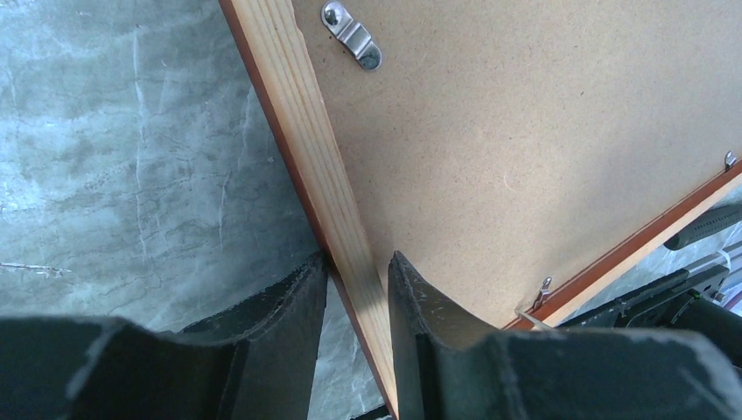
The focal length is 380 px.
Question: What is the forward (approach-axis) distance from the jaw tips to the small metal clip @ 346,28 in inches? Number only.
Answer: 1.3

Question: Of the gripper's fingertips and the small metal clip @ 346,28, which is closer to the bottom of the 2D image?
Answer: the gripper's fingertips

